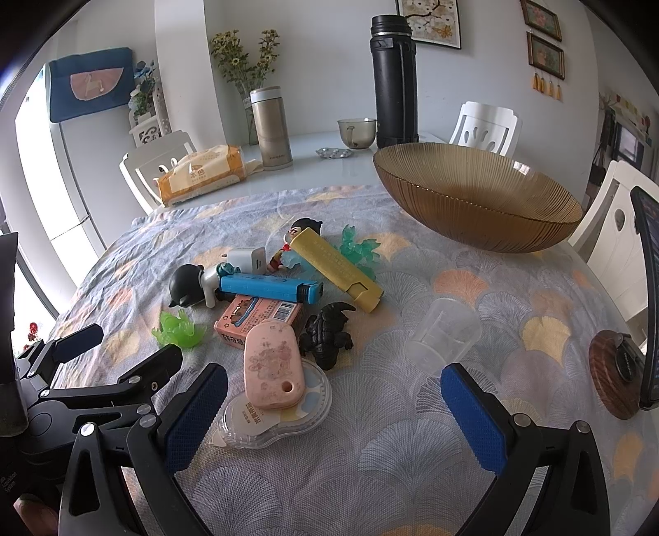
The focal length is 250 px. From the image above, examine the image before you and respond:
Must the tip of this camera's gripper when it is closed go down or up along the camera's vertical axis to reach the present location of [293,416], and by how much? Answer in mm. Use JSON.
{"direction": "down", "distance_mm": 29}

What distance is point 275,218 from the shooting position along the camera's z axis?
320 millimetres

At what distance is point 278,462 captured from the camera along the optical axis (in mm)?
116

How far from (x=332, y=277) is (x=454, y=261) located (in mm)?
126

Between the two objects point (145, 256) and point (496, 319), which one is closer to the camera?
point (496, 319)

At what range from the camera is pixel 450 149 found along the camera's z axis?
12.76 inches

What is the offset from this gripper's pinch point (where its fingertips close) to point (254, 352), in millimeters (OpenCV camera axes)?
(-46, -2, 12)

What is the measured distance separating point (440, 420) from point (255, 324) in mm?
134

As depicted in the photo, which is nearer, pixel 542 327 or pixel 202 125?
pixel 542 327

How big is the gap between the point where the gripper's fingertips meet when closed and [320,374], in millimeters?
20

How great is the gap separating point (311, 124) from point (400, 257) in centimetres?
93.2

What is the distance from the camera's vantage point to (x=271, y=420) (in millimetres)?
122

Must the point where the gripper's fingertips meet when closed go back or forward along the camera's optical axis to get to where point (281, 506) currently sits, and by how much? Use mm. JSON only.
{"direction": "back", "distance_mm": 33}

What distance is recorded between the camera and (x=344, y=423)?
0.431 ft

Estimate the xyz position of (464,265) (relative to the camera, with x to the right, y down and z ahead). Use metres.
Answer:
(0.127, -0.026, 0.219)

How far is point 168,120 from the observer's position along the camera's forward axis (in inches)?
26.53

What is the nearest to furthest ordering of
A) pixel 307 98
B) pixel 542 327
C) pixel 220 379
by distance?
pixel 220 379 → pixel 542 327 → pixel 307 98

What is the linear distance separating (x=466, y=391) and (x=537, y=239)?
0.534ft

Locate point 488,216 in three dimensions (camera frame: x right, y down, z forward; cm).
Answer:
(11.7, -5.8, 15.8)

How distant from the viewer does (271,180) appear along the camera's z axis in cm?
44.7

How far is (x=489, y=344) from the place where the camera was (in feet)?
0.507

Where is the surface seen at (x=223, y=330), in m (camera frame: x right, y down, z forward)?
(-0.076, 0.026, 0.167)

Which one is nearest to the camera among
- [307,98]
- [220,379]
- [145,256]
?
[220,379]

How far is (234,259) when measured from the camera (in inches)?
8.48

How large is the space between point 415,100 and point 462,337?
567 millimetres

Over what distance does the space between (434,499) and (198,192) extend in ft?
1.890

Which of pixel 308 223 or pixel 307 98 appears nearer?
pixel 308 223
